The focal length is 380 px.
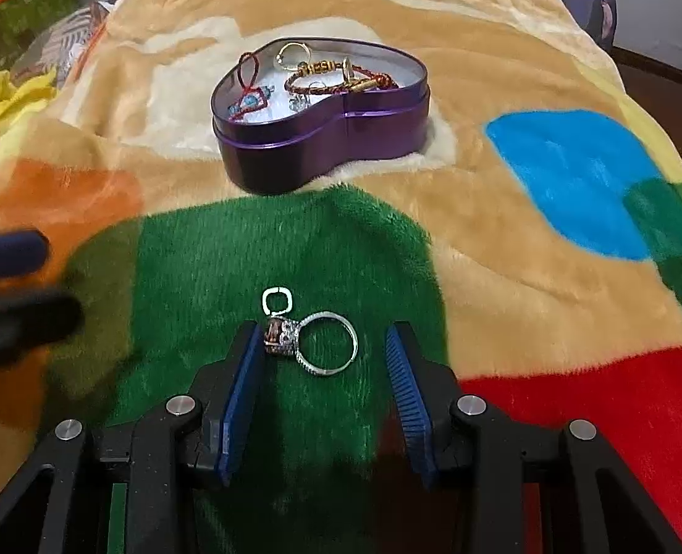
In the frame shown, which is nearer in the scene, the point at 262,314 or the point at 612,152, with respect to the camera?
the point at 262,314

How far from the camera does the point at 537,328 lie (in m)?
0.109

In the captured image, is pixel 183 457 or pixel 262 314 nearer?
pixel 183 457

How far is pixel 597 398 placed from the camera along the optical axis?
0.316ft

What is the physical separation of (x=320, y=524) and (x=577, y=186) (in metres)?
0.166

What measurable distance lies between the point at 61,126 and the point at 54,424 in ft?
0.563

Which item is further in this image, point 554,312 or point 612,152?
point 612,152

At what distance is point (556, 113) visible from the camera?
17.3 centimetres

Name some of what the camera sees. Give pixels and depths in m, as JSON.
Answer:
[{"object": "plush patchwork blanket", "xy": [548, 214], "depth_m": 0.138}]

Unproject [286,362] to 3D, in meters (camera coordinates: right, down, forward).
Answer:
(-0.017, 0.028, 0.120)

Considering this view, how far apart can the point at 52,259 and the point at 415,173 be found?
161 mm

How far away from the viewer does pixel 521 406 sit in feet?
0.332

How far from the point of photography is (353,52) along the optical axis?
17.9cm

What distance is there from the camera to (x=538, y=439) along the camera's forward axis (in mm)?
73

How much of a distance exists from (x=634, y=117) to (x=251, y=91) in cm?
23.5

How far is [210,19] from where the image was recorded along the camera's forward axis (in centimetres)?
24.1

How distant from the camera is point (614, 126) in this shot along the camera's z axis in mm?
168

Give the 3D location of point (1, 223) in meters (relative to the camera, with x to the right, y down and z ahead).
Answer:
(-0.161, -0.020, 0.126)
